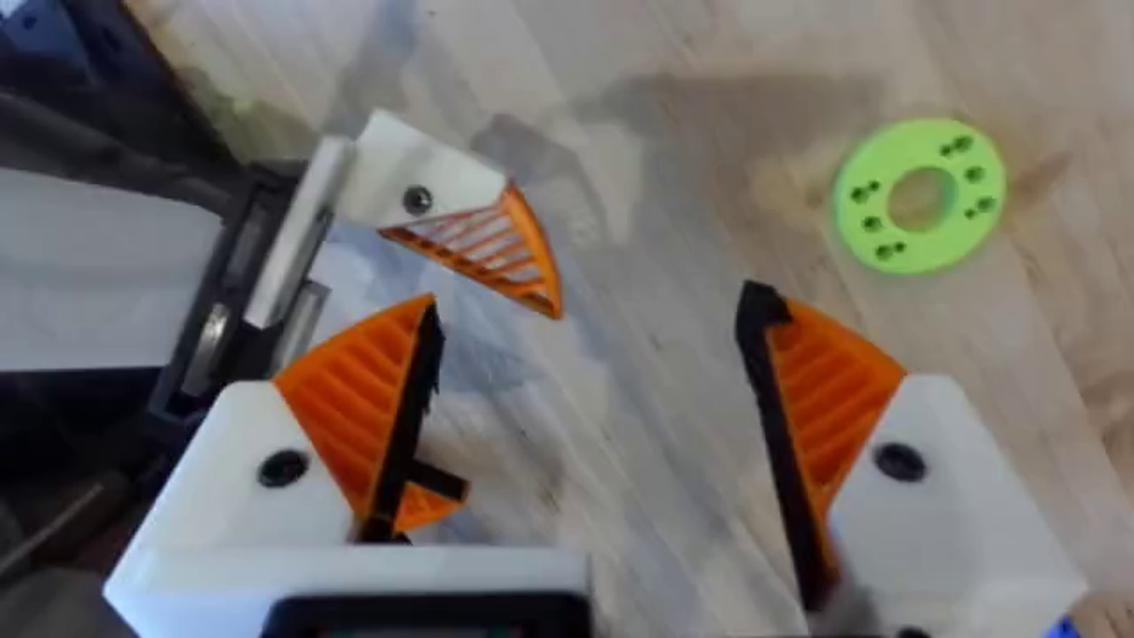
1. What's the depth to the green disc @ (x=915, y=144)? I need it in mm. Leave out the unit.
349
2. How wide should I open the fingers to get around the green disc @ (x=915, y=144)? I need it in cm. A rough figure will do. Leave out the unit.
9
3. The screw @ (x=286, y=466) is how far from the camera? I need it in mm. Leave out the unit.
135
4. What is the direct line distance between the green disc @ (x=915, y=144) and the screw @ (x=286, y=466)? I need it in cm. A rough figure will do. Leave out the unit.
35
